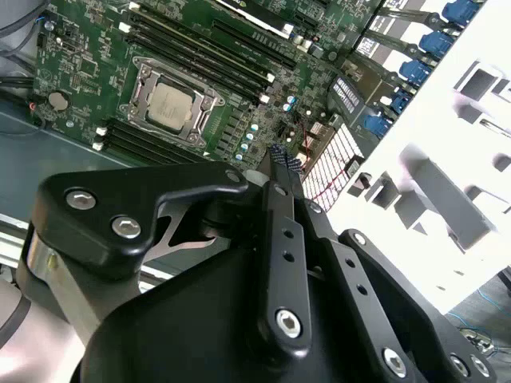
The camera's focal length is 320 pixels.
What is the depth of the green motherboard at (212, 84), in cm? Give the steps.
Physical size ~ 22.6 cm
Edges: (34, 84), (330, 84)
Apparent size = 330 - 34 = 296 px
Distance from the camera = focal length * physical size / apparent size = 320 * 22.6 / 296 = 24.4 cm
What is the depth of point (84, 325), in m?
0.066
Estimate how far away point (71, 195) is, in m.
0.072
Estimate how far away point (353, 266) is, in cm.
9.1
